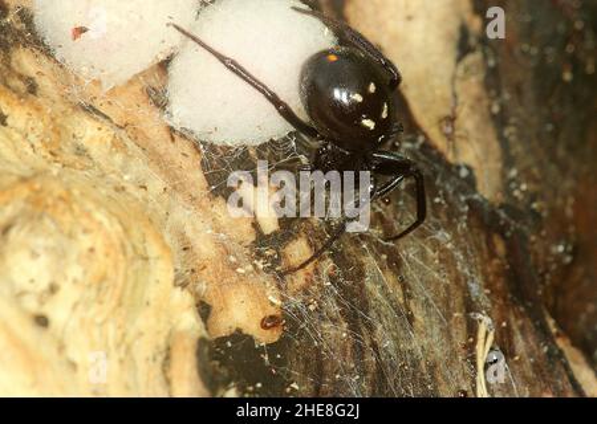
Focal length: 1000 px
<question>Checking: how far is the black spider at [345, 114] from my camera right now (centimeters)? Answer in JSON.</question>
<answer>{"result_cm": 5.5}</answer>
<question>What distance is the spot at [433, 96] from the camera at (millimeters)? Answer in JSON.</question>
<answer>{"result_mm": 61}</answer>
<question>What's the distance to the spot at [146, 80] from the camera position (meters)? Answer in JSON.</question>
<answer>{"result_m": 0.049}</answer>
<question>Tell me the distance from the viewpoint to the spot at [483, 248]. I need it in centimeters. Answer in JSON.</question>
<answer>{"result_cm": 5.9}</answer>
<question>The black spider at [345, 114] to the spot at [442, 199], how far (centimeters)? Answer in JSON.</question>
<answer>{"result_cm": 0.9}</answer>
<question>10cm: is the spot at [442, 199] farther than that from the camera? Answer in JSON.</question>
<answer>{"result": false}</answer>
